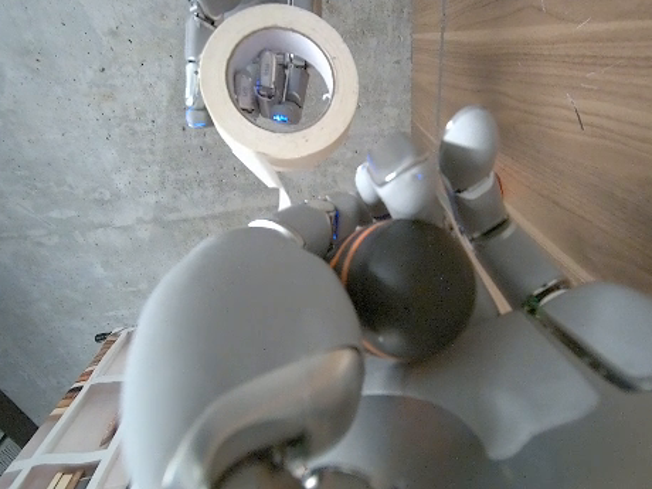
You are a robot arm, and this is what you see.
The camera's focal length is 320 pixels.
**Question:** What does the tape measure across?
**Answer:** Around 11.7 cm

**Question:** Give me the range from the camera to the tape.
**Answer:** Around 24.0 cm

